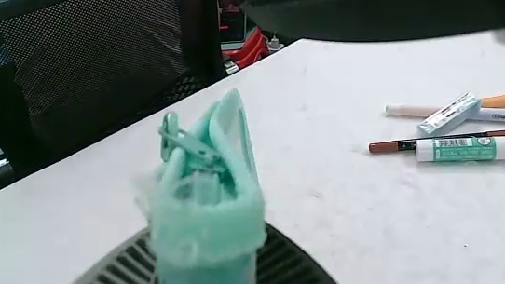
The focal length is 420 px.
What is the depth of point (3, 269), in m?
0.402
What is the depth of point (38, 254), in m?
0.406
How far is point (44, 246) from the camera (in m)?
0.413
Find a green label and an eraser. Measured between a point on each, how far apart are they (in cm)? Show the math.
Green label: pixel (453, 149), depth ≈ 36.5 cm
Eraser: pixel (465, 106), depth ≈ 39.6 cm
Gap in the image plane ≈ 4.9 cm
Depth gap = 39.6 − 36.5 = 3.1 cm
Straight-line distance = √(gap in the image plane² + depth gap²) = √(4.9² + 3.1²) = 5.8 cm
